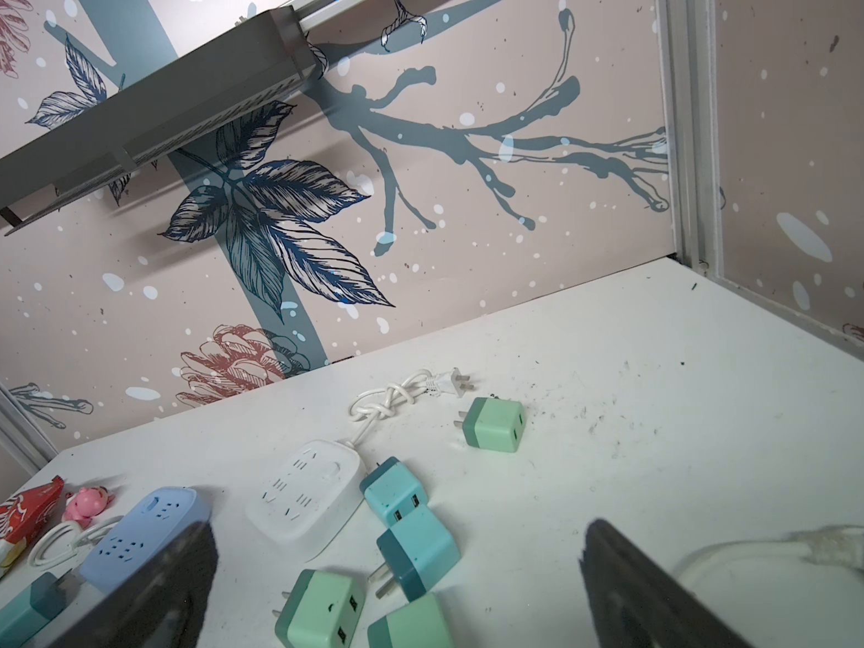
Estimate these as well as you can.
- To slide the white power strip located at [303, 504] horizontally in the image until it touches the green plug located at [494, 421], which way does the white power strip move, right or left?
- right
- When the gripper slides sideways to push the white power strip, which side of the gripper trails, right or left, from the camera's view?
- right
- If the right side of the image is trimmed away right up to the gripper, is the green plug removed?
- yes
